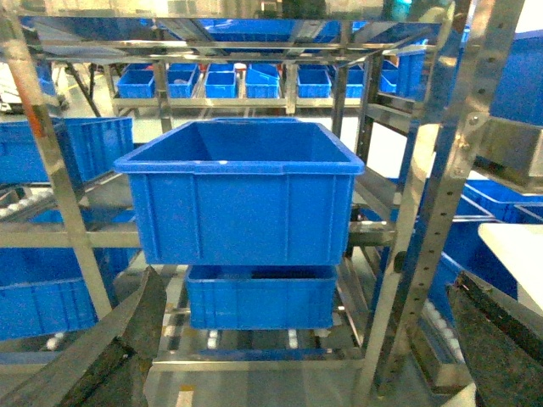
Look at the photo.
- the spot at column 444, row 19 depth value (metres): 0.510
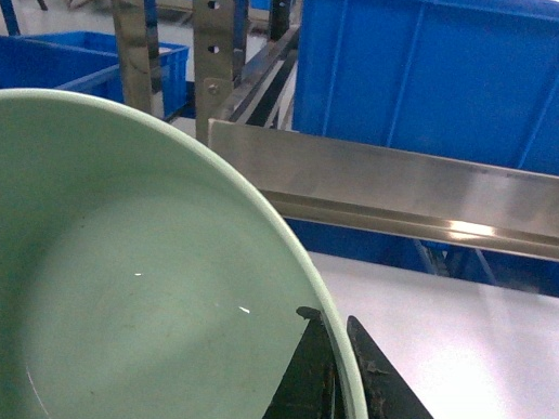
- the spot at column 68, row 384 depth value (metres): 0.119
